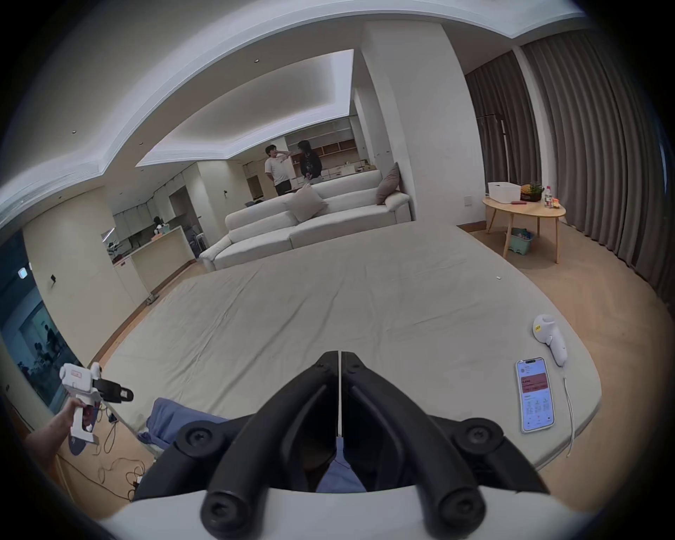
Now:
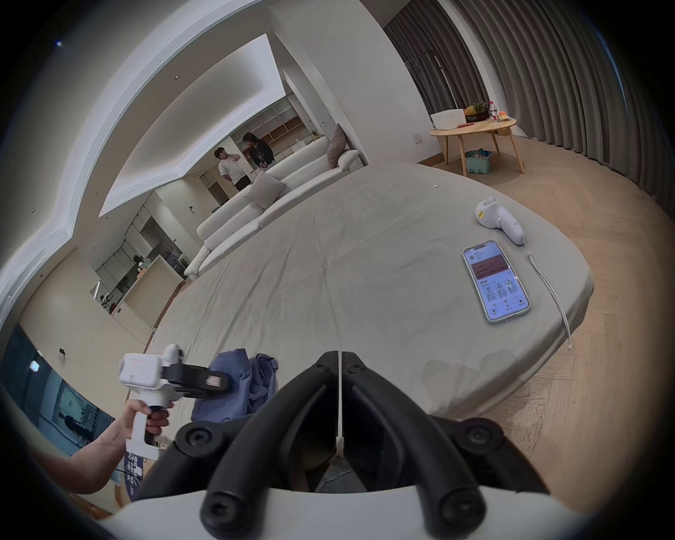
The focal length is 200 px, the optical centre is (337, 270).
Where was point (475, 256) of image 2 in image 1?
[525, 369]
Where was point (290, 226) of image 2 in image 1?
[335, 262]
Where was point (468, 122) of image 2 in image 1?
[522, 201]
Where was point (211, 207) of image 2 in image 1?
[245, 199]
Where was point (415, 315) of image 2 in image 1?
[468, 417]
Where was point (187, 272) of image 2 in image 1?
[203, 256]
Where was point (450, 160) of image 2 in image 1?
[491, 230]
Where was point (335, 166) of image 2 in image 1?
[381, 203]
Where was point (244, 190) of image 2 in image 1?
[285, 196]
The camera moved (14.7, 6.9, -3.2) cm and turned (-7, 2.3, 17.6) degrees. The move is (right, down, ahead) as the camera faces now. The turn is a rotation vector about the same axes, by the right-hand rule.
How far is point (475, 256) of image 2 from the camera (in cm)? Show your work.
Same point in image 1: (525, 369)
Lens distortion: too large to triangulate
Estimated depth: about 30.0 cm
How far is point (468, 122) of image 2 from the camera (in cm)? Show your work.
Same point in image 1: (522, 201)
Lens distortion: too large to triangulate
Estimated depth: about 110.7 cm
